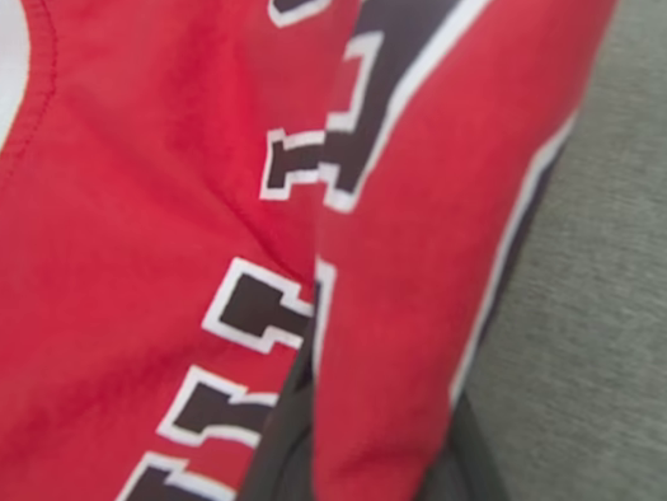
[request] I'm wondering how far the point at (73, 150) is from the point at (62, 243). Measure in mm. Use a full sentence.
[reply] The actual distance between the point at (62, 243) and the point at (73, 150) is close to 20 mm.
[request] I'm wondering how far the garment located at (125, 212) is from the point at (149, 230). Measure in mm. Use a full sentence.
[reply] The actual distance between the point at (149, 230) and the garment located at (125, 212) is close to 6 mm.
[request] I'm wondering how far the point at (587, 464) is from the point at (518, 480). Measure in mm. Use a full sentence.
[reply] The actual distance between the point at (518, 480) and the point at (587, 464) is close to 12 mm.
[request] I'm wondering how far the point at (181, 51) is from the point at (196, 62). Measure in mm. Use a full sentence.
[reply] The actual distance between the point at (196, 62) and the point at (181, 51) is close to 4 mm.
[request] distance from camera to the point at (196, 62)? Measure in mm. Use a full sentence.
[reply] In this image, the depth of the point at (196, 62) is roughly 132 mm.
